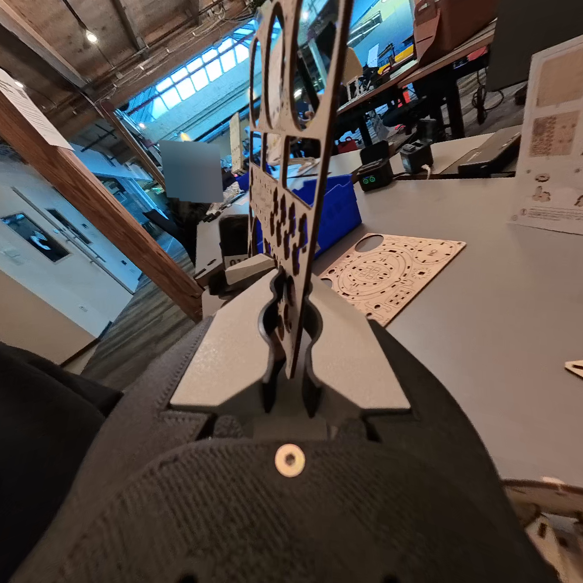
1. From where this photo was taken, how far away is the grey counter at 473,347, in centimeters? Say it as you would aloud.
twenty-two centimetres
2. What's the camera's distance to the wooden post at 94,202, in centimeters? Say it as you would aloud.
one hundred fifty centimetres
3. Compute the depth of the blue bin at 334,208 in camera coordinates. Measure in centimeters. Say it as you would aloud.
forty-eight centimetres
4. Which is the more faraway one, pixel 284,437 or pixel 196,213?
pixel 196,213
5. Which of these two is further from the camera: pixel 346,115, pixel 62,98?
pixel 62,98
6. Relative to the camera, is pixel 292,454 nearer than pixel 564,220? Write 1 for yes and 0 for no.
1
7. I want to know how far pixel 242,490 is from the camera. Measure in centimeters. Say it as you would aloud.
five centimetres
